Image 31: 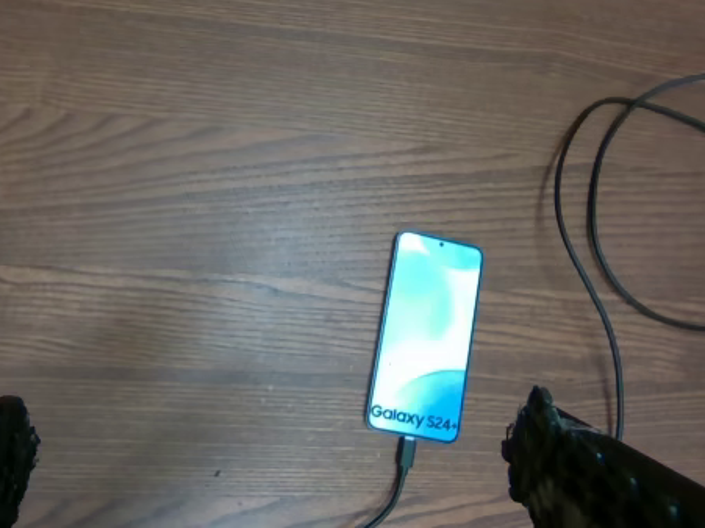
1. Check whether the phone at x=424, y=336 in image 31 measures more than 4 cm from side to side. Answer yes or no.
Yes
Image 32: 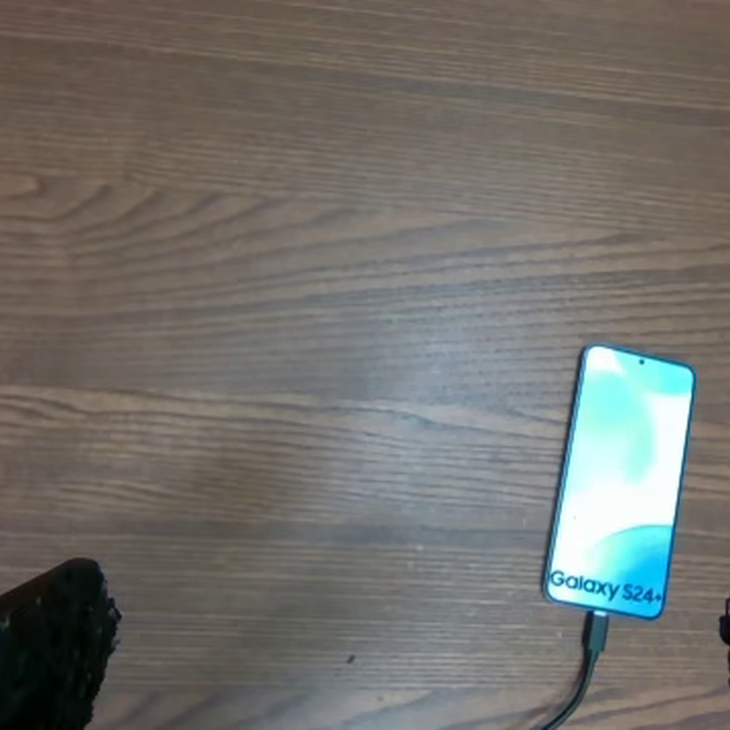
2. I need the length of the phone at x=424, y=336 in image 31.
15.6 cm
